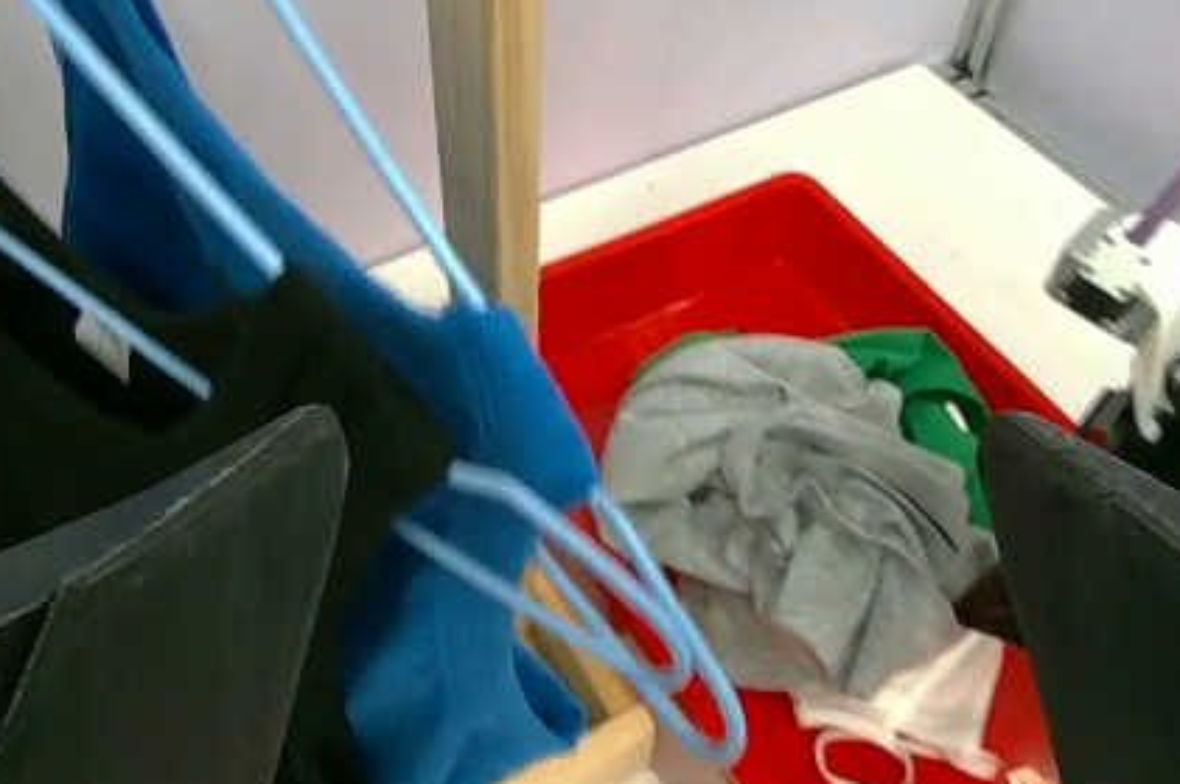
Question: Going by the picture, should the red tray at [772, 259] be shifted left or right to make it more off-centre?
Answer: right

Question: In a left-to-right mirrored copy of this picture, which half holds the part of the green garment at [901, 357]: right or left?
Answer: left

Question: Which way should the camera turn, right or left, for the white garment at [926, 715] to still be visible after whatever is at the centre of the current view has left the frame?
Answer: right

